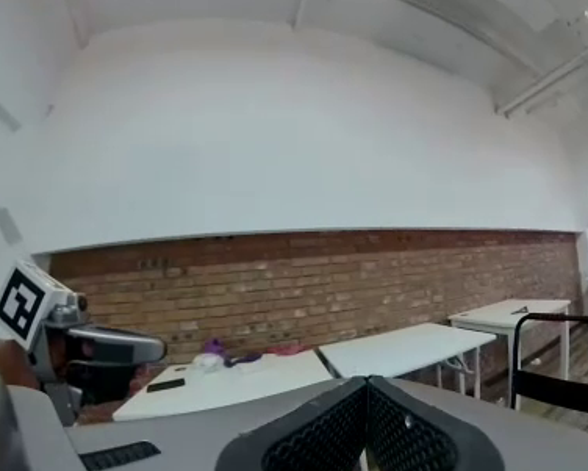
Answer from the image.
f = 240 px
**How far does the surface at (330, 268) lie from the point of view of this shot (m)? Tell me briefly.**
The surface at (330, 268) sits about 1.42 m away.

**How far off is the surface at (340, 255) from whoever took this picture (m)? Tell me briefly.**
I'd say 1.44 m.

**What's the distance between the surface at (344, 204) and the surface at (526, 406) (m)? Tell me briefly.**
They're about 1.97 m apart.

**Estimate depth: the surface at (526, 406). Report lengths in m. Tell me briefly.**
Its depth is about 0.87 m.

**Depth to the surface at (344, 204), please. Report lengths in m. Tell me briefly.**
The depth is 1.37 m.

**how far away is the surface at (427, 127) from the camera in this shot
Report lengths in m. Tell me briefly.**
1.59 m from the camera.

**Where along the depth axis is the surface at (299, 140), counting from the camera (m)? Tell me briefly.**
Looks like 1.43 m.

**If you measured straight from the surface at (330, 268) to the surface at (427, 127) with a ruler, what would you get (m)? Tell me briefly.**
About 1.34 m, straight-line.

